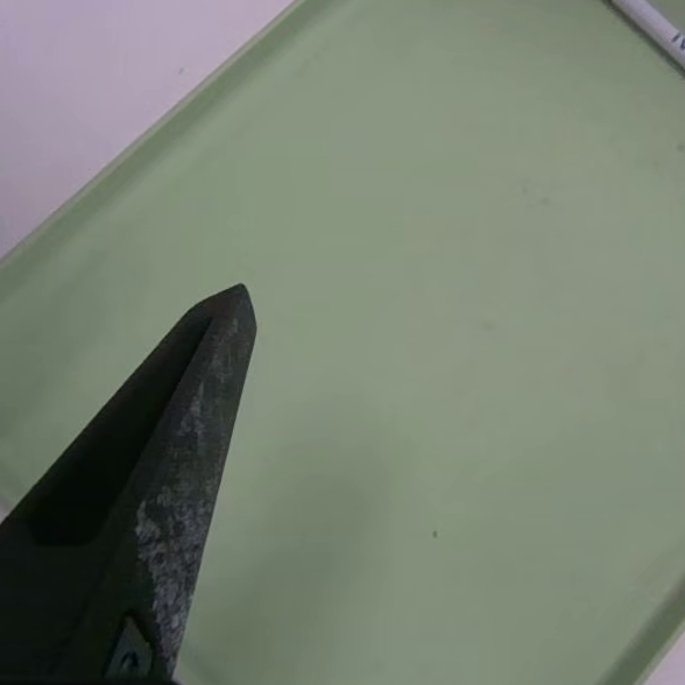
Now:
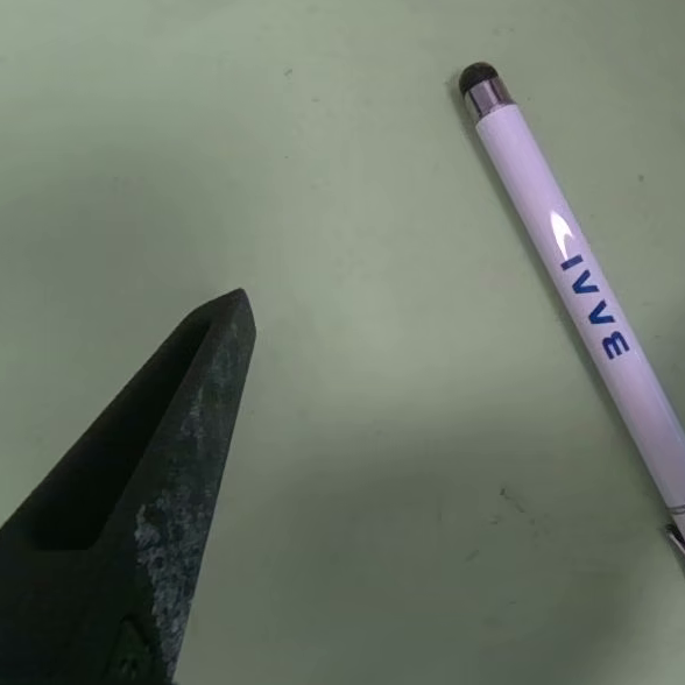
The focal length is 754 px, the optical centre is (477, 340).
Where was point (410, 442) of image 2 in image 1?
[628, 142]
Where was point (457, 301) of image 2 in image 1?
[624, 79]
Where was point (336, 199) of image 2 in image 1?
[555, 52]
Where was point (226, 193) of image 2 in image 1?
[506, 63]
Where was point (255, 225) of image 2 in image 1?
[524, 72]
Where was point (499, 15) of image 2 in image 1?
out of view
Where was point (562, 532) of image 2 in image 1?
out of view
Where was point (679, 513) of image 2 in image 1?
out of view
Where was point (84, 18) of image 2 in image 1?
[412, 7]
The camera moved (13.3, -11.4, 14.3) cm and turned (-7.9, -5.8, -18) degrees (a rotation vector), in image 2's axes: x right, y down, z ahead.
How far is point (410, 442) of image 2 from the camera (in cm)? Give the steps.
Match in image 1: (628, 142)
Lens distortion: small
Corrected for the turn = (628, 142) rotated by (7.9, 5.8, 18) degrees = (792, 94)
Disparity in x = 792 - 410 = 382 px
Pixels from centre = 792 - 477 = 315 px
Depth = (focal length · move right - pixels from centre · move ahead) / disparity = (754 · 13.3 - 315 · 14.3) / 382 = (10028.2 - 4504.5) / 382 = 5523.7 / 382 = 14.5 cm
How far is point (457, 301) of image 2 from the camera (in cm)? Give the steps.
Match in image 1: (624, 79)
Lens distortion: small
Corrected for the turn = (624, 79) rotated by (7.9, 5.8, 18) degrees = (813, 25)
Disparity in x = 813 - 457 = 356 px
Pixels from centre = 813 - 477 = 336 px
Depth = (focal length · move right - pixels from centre · move ahead) / disparity = (754 · 13.3 - 336 · 14.3) / 356 = (10028.2 - 4804.8) / 356 = 5223.4 / 356 = 14.7 cm
